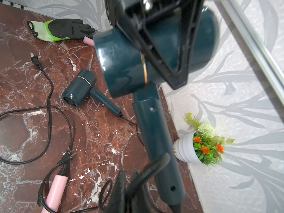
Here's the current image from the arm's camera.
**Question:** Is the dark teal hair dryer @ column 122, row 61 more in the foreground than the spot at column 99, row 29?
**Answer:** yes

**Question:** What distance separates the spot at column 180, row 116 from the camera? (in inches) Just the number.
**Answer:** 26.7

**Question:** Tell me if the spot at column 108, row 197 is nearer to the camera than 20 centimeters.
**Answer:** no

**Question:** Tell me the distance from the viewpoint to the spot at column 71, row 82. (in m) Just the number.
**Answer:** 0.362

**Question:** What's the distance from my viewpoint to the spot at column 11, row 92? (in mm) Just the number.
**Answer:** 297

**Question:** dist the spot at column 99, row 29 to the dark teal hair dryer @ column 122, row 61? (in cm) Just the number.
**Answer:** 70.4

